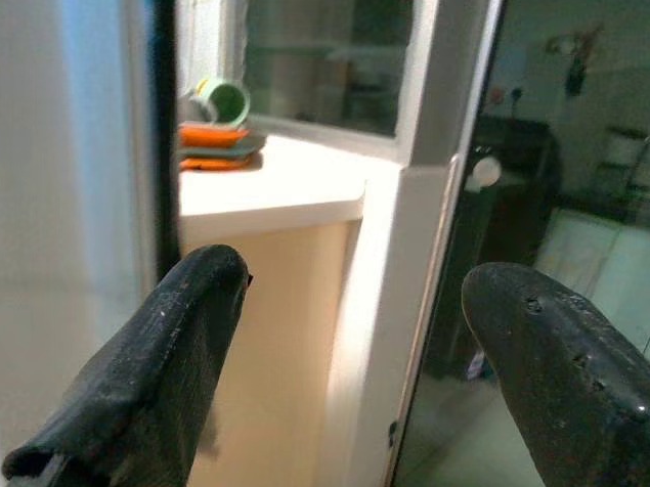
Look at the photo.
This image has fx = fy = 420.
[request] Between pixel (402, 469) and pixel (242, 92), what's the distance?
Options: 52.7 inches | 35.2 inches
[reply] 35.2 inches
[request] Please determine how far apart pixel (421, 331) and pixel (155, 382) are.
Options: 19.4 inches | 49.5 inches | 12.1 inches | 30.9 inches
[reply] 30.9 inches
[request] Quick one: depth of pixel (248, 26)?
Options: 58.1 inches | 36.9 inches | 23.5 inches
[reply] 36.9 inches
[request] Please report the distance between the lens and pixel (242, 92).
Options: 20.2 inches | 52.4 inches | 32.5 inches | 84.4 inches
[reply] 32.5 inches
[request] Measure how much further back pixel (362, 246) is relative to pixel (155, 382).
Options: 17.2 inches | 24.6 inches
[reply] 24.6 inches
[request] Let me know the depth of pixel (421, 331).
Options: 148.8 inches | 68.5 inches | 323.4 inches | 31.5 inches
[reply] 31.5 inches
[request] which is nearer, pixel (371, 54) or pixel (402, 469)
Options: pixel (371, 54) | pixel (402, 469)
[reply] pixel (371, 54)
